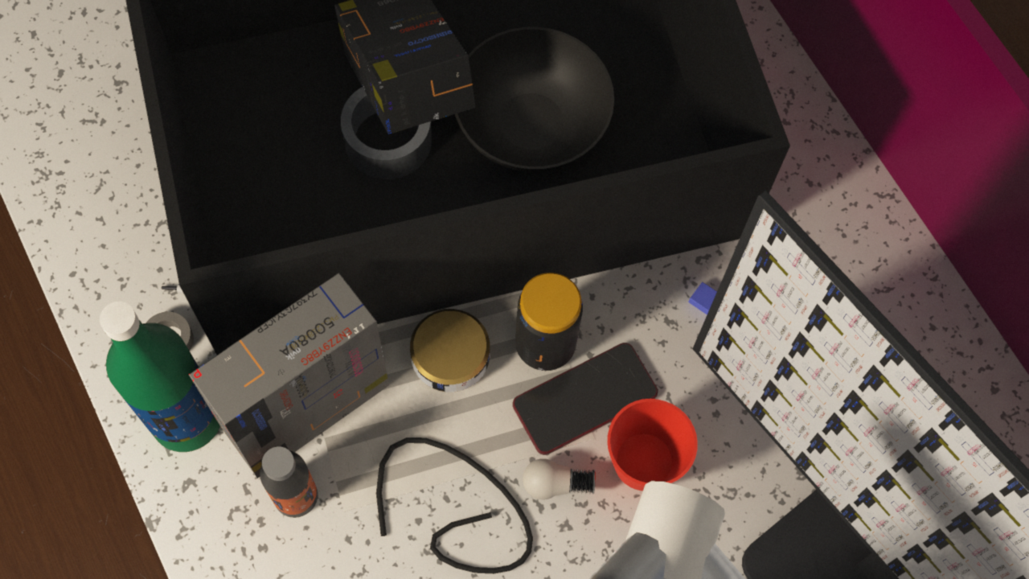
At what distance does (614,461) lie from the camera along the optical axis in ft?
4.557

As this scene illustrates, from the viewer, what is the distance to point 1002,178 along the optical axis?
1391 mm

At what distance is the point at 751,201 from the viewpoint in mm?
1470

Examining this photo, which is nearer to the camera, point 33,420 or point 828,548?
point 828,548

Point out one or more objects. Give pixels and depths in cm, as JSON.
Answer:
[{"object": "can", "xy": [449, 350], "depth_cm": 147.1}]

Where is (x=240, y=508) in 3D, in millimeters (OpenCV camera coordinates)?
(-282, 226, 1440)

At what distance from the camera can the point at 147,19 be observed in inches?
56.95

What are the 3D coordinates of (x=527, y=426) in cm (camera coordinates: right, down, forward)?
(1.4, 14.4, 147.0)

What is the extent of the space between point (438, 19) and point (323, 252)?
0.350 metres

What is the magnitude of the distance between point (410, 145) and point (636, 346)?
1.094 feet

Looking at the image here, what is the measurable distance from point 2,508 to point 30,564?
0.314ft

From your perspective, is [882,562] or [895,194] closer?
[882,562]

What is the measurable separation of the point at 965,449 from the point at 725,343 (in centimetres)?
31.3

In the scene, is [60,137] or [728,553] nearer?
[728,553]

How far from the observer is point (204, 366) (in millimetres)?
1286

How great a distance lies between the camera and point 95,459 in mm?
2072

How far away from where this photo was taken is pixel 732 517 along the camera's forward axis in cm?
144.8

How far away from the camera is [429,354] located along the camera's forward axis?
1469 mm
